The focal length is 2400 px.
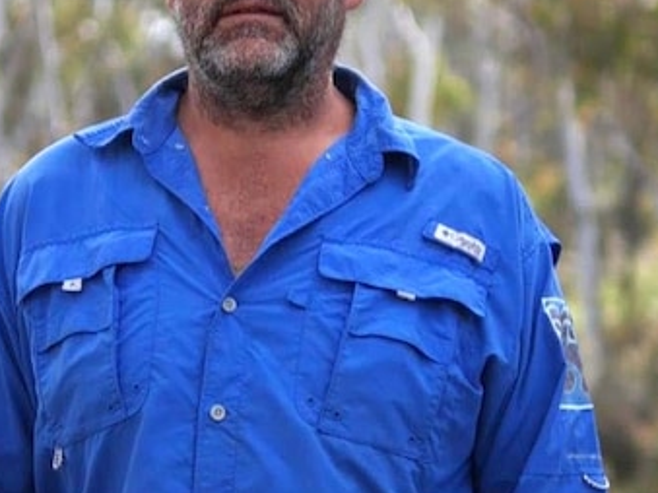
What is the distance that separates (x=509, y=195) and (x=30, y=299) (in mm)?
622

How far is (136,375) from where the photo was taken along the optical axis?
9.29 feet

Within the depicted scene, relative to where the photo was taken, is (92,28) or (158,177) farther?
(92,28)

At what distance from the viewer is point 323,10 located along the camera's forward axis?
3048 millimetres

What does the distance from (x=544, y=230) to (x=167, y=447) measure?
63 cm

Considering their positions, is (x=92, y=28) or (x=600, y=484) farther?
(x=92, y=28)

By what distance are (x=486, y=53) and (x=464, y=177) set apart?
29.6m

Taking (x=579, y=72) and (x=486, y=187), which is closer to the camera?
(x=486, y=187)

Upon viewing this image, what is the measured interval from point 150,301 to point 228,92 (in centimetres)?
30

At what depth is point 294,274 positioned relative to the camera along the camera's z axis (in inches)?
114

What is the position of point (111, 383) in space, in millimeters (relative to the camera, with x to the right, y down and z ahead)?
(-258, 162, 2846)

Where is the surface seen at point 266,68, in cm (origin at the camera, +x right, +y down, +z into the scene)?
(-8, -22, 298)

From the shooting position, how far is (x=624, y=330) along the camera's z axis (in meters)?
31.4

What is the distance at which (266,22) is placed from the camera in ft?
9.80

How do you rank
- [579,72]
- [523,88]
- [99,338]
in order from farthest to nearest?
[523,88]
[579,72]
[99,338]

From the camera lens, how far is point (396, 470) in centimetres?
280

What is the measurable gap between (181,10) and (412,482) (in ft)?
2.27

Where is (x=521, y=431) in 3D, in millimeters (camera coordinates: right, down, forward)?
(235, 227, 2945)

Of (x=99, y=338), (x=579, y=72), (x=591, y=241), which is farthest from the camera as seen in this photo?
(x=591, y=241)

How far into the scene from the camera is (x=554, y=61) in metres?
23.3

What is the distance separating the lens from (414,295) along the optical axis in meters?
2.88

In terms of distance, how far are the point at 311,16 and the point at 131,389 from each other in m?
0.54

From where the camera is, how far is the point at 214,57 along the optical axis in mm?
2998
